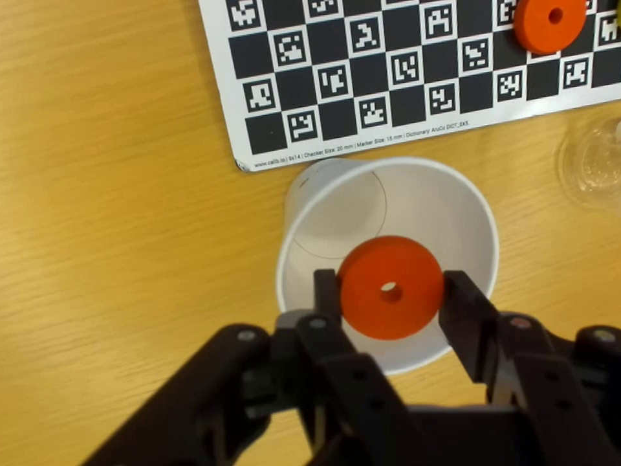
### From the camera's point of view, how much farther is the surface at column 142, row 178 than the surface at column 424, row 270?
0.100m more distance.

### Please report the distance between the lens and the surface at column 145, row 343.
It's 0.294m away.

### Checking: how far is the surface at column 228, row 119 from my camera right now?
Around 0.253m.

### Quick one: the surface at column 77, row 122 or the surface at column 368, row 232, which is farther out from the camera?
The surface at column 368, row 232 is further away.

